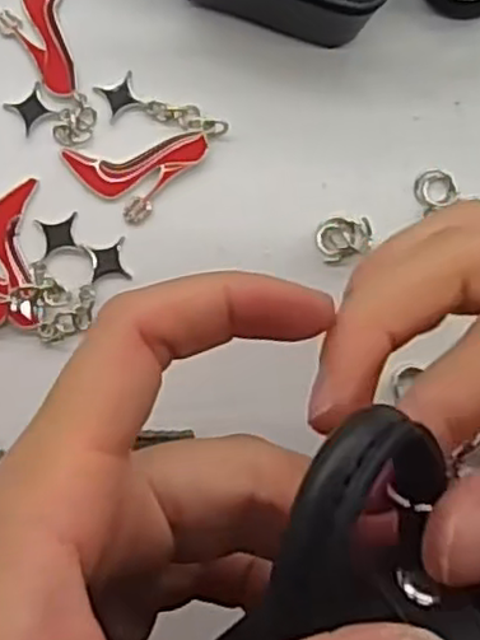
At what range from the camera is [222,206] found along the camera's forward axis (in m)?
0.264

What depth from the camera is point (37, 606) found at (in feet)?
0.451

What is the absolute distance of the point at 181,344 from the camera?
166mm

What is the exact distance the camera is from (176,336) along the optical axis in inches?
6.46

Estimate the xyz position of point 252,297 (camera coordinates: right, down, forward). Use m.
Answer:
(0.002, -0.006, 0.168)

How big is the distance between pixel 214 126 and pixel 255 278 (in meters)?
0.108

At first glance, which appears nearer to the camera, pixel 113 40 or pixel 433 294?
pixel 433 294

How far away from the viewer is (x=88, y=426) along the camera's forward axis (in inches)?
5.97

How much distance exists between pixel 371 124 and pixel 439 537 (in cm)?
16.7

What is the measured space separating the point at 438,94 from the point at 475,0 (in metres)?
0.035

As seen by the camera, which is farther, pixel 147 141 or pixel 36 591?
pixel 147 141

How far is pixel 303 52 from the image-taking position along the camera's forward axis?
0.881 ft

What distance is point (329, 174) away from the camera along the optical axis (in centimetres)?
27.1

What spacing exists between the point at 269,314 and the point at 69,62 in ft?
0.443

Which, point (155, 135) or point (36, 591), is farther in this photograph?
point (155, 135)

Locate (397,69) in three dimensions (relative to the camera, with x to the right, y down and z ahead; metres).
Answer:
(0.054, -0.087, 0.274)

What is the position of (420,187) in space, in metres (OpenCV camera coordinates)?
(0.060, -0.046, 0.274)

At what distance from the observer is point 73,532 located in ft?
0.474

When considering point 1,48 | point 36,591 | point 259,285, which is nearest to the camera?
point 36,591

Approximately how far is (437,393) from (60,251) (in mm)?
141

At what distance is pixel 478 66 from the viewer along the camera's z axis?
0.276m

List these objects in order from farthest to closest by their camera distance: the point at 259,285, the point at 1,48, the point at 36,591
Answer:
the point at 1,48 > the point at 259,285 > the point at 36,591
